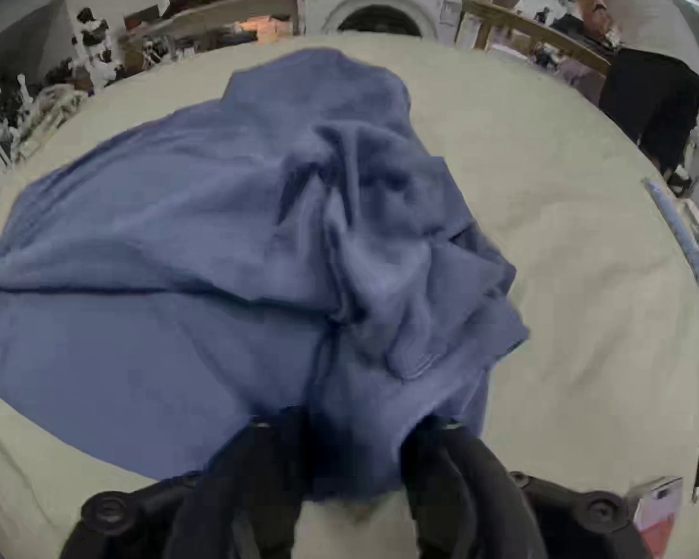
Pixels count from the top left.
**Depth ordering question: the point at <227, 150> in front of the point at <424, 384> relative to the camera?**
Nope.

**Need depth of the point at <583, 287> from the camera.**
In this image, the depth of the point at <583, 287> is roughly 12.5 centimetres.

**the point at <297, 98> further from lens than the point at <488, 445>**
Yep.

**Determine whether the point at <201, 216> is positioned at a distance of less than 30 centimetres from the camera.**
Yep.

